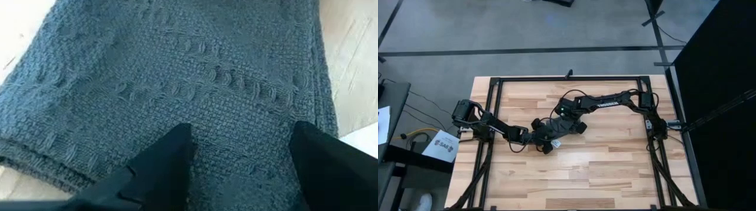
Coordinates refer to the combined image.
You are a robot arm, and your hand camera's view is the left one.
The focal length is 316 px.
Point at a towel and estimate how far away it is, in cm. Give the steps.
Pixel: (196, 76)
Opposite edges: (24, 55), (329, 89)
Apparent size = √((329 - 24)² + (89 - 55)²) = 307 px
Actual size ≈ 12.7 cm
Distance = focal length × actual size / apparent size = 316 × 12.7 / 307 = 13.1 cm
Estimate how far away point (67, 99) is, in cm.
12.0
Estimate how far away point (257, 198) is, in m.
0.108
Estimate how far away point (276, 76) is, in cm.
13.2
